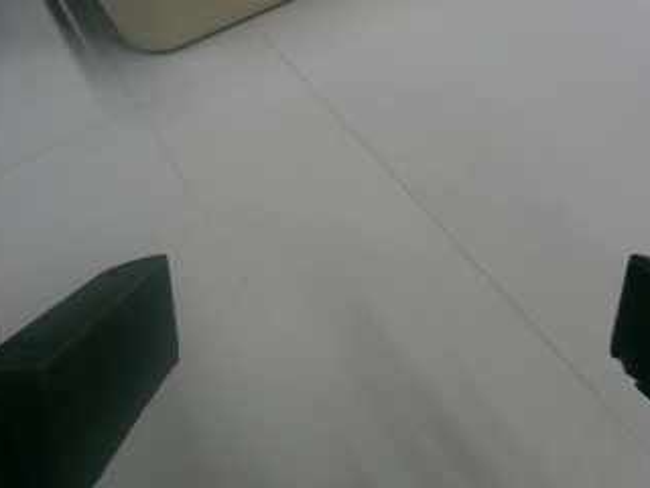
**Question:** Is it more than 7.3 cm from the camera to point (547,354)? Return JSON.
**Answer:** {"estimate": true}

**Question:** what depth is point (523,375) at
(in centimetres) Return JSON.
**Answer:** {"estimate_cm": 17.4}

**Question:** Could you estimate how far point (248,232) is from the camera (centimetres)? Return JSON.
**Answer:** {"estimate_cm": 22.0}

**Question:** How far away does point (441,269) sit from the point where this was shot (centimetres)? Return JSON.
**Answer:** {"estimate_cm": 20.0}

